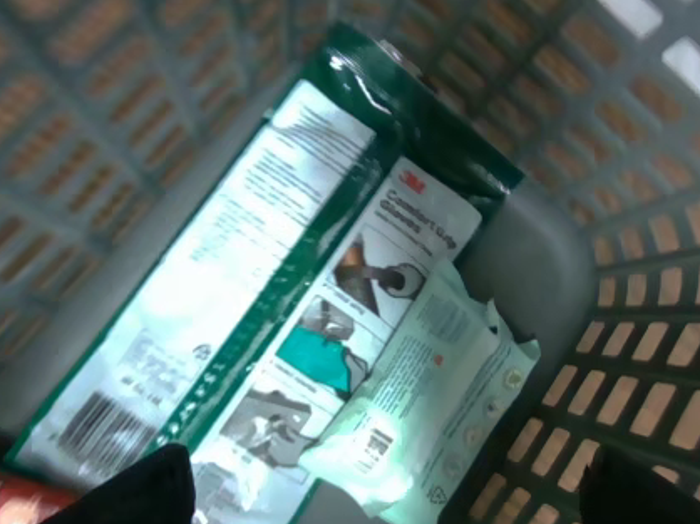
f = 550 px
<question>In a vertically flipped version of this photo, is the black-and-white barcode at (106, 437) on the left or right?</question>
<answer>left</answer>
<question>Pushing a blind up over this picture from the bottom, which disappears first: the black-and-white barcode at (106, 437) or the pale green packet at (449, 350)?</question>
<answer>the black-and-white barcode</answer>
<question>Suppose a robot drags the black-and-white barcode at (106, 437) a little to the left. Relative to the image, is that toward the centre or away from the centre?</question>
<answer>away from the centre</answer>
